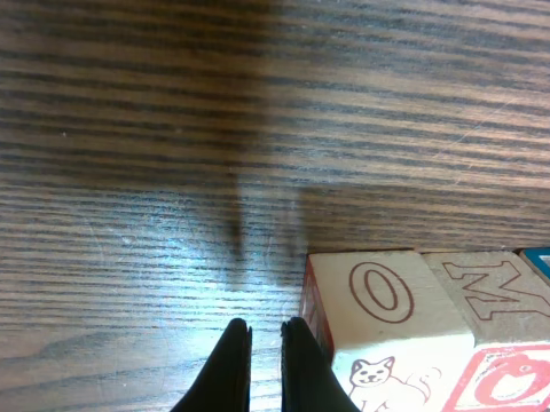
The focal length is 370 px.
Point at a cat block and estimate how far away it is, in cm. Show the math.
Position in the image: (380, 314)
Edge pixels: (314, 331), (471, 331)
Size in pixels = 471 − 314 = 157 px
Physical size ≈ 3.3 cm
Depth = focal length × physical size ÷ size in pixels = 370 × 3.3 ÷ 157 = 7.8 cm
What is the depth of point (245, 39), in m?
0.07
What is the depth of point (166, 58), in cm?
7.0
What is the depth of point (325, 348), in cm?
8.0
